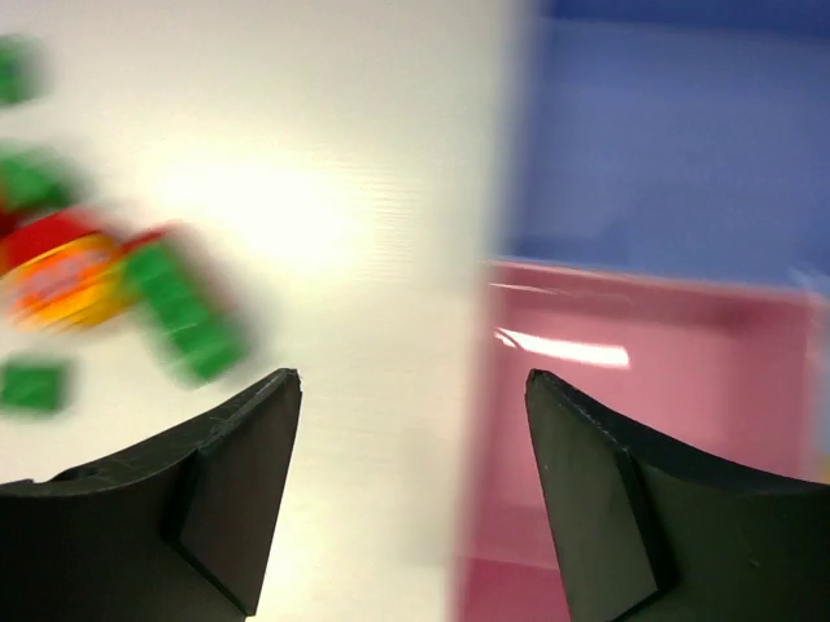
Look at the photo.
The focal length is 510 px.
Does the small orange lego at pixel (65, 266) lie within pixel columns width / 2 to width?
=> no
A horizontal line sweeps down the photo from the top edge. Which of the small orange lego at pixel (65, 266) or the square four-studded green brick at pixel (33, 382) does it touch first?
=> the small orange lego
